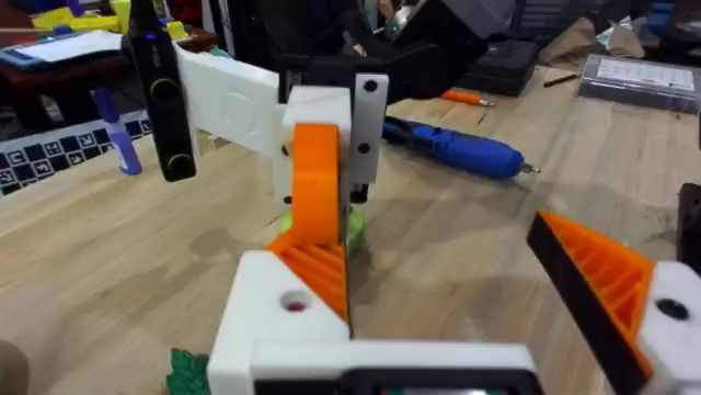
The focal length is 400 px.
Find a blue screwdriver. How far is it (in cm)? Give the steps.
Pixel: (475, 154)
Endpoints: (457, 167), (465, 134)
Size in the image = sqrt((465 - 457)^2 + (167 - 134)^2) = 34 px
Real size ≈ 4.5 cm
Depth = focal length * real size / size in the image = 400 * 4.5 / 34 = 52.9 cm
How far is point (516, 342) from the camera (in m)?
0.331
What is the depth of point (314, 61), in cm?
22.8
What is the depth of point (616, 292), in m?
0.126
